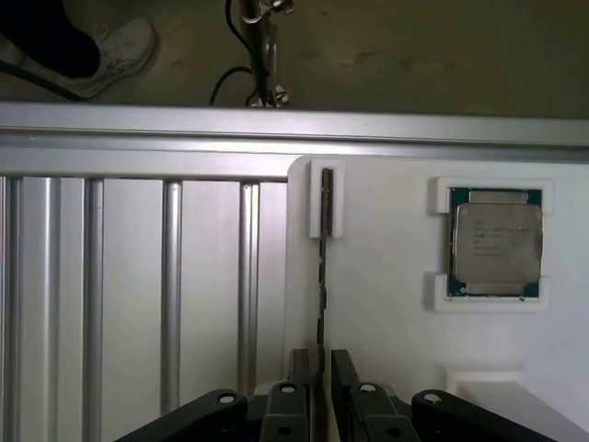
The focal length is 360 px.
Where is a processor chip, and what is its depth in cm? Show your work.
Location: (495, 229)
Opposite edges: (494, 296), (497, 189)
Size in the image = √((497 − 494)² + (296 − 189)²) = 107 px
Physical size ≈ 5.1 cm
Distance from the camera = focal length × physical size ÷ size in the image = 360 × 5.1 ÷ 107 = 17.2 cm
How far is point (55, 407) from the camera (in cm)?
18.0
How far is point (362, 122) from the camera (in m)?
0.188
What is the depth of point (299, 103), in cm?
103.1
